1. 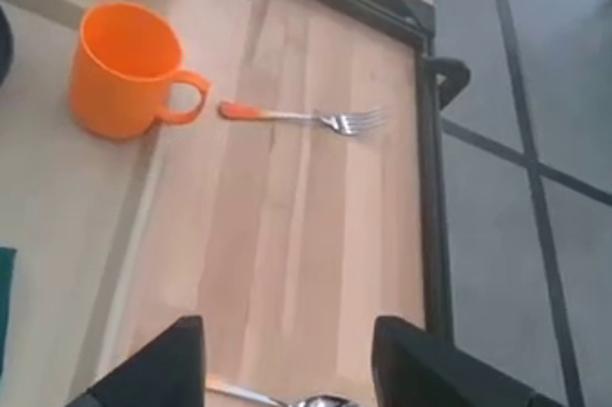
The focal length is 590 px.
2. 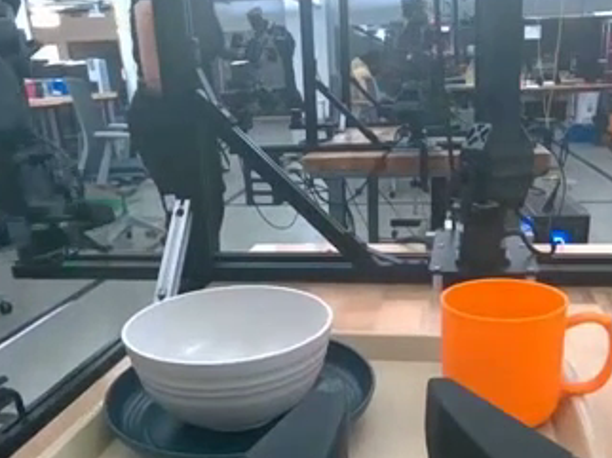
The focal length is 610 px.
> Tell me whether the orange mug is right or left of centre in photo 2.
right
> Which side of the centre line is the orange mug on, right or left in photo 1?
left
